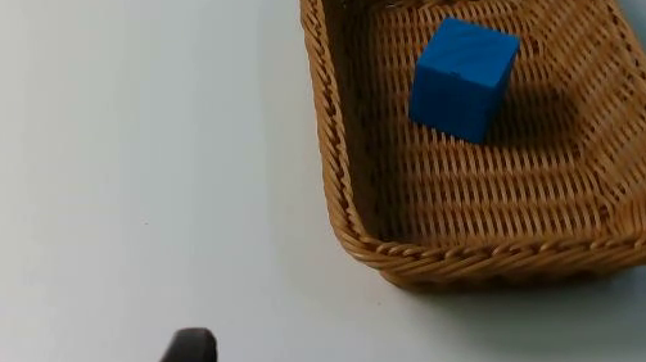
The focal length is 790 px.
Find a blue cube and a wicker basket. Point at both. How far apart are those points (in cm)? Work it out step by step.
Blue cube: pixel (464, 66), depth ≈ 48.4 cm
Wicker basket: pixel (543, 203), depth ≈ 48.1 cm
Gap in the image plane ≈ 9.6 cm
Depth gap = 48.4 - 48.1 = 0.3 cm
Straight-line distance = √(gap in the image plane² + depth gap²) = √(9.6² + 0.3²) = 9.6 cm
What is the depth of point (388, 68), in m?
0.57
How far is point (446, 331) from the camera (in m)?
0.44
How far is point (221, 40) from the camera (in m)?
0.62
